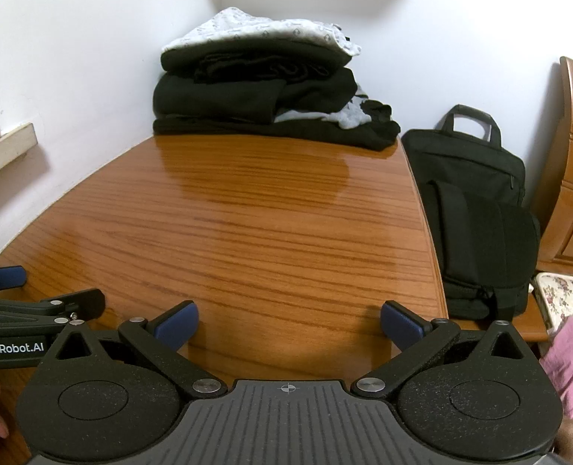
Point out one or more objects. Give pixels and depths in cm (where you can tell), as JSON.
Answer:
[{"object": "white patterned garment", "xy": [261, 28], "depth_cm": 34.6}, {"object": "black bag", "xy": [474, 220], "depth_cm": 45.6}, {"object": "wooden table", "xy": [246, 231], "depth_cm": 23.5}, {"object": "floral cushion", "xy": [560, 291]}, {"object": "pink sleeve", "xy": [563, 361]}]

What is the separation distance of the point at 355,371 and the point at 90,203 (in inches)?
13.18

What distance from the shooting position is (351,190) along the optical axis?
29.0 centimetres

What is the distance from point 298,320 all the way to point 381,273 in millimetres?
74

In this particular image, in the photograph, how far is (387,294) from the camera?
0.181 m

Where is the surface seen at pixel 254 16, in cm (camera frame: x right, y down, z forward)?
(-7.7, -52.2, 51.8)

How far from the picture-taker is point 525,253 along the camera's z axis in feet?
1.281

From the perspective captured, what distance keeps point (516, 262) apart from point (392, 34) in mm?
555

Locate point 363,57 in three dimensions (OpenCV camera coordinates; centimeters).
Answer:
(18.0, -41.1, 54.1)

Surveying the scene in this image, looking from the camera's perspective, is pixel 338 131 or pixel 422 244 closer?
pixel 422 244

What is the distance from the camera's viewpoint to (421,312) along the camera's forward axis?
16.6cm

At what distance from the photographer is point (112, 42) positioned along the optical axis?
0.294 meters

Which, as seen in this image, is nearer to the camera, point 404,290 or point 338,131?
point 404,290

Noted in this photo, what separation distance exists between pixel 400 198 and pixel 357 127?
16.2 cm

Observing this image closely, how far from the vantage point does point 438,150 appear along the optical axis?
0.555 m

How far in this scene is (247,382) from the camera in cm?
5.9

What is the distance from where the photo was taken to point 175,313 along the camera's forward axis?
4.21 inches

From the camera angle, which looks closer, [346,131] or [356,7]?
[346,131]
